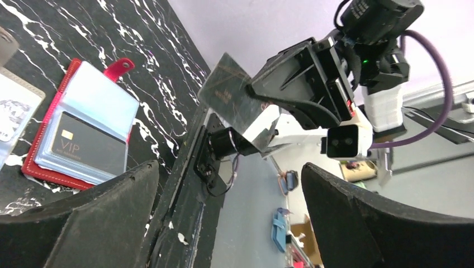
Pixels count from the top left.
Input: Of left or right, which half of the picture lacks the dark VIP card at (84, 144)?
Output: Right
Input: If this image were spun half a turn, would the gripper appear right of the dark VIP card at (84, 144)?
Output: No
